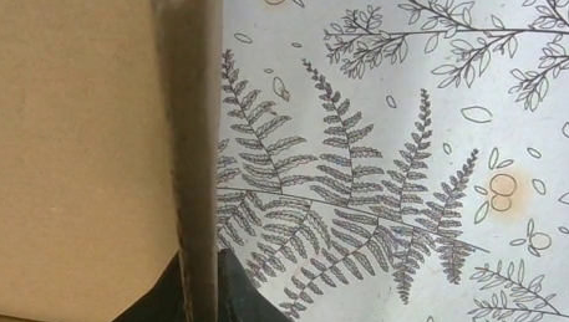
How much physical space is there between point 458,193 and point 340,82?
0.06 metres

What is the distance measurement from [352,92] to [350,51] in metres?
0.01

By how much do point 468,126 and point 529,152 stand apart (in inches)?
0.90

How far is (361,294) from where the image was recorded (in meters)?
0.21

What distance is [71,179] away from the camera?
15.2cm

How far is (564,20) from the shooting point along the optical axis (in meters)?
0.20

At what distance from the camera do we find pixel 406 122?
20.2cm

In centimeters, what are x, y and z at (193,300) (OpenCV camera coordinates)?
(-1.7, 2.6, 9.6)

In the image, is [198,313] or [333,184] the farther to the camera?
[333,184]

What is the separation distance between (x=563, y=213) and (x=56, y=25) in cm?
17.9

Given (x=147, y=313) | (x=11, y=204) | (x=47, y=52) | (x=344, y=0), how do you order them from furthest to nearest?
(x=344, y=0) → (x=11, y=204) → (x=47, y=52) → (x=147, y=313)

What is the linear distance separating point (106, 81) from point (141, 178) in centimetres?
3.0

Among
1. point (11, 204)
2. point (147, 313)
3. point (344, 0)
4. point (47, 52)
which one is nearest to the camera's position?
point (147, 313)

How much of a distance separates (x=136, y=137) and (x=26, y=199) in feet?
0.15

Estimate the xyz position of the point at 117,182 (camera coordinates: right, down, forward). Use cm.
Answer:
(-4.8, 0.6, 15.1)

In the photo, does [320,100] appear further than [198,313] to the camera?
Yes

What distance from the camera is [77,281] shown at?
6.96 inches

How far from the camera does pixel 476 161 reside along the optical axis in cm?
20.3

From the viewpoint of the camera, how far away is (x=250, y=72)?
20.1 cm

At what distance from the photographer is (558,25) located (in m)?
0.20

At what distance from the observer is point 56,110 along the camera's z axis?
14.0 cm

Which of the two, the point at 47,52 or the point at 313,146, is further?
the point at 313,146

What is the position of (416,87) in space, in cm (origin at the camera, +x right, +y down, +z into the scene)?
(4.6, -2.6, 20.1)
